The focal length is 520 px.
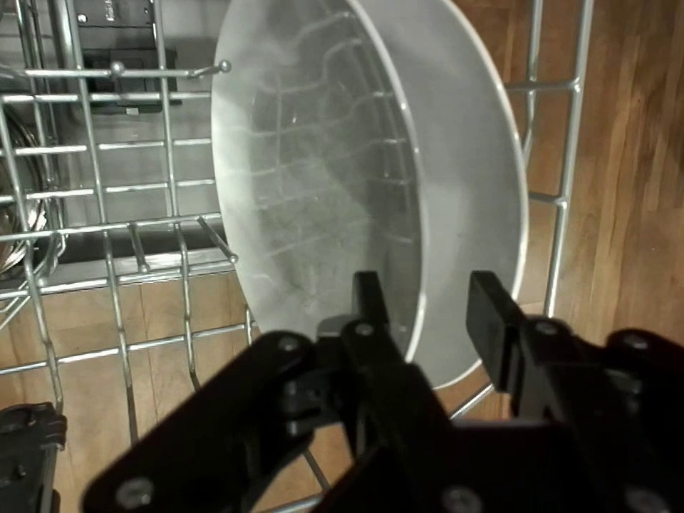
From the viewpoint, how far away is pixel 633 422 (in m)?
0.089

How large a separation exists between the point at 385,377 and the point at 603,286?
140.4 centimetres

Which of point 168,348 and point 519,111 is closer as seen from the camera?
point 168,348

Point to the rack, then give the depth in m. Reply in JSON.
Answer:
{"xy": [106, 226], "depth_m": 0.305}

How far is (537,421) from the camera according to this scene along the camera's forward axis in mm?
99

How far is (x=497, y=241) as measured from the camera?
0.190 m

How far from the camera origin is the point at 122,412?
98.2 centimetres

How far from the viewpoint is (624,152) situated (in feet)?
4.062

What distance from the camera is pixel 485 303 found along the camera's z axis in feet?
0.500

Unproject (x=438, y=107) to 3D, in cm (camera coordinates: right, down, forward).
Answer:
(3.7, -5.7, 20.1)

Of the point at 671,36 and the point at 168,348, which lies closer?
the point at 168,348

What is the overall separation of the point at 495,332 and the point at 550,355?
32 millimetres

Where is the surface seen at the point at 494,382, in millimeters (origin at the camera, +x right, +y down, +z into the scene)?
(42, 35, 144)

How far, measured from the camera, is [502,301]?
0.145 m

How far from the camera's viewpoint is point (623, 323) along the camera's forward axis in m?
1.406

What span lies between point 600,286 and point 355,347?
4.519 feet

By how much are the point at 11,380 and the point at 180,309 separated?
0.945 feet

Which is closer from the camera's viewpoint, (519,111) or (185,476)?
(185,476)
